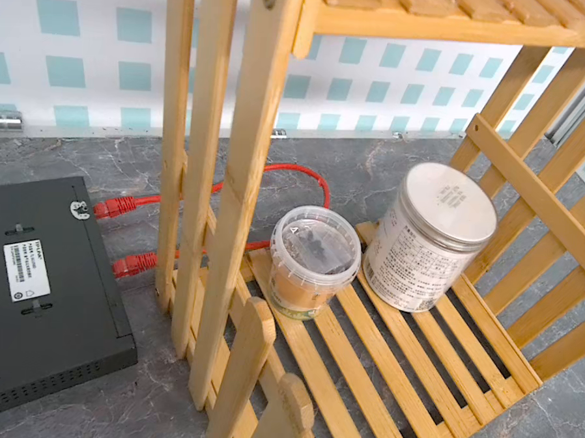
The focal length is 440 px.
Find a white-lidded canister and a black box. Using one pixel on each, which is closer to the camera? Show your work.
White-lidded canister: pixel (435, 230), depth ≈ 33.3 cm
Black box: pixel (31, 311), depth ≈ 28.7 cm
Compare the depths: 28.7 < 33.3
Closer to the camera: black box
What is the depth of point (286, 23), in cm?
12.1
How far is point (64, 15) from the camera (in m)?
0.376
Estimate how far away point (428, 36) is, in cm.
15.2
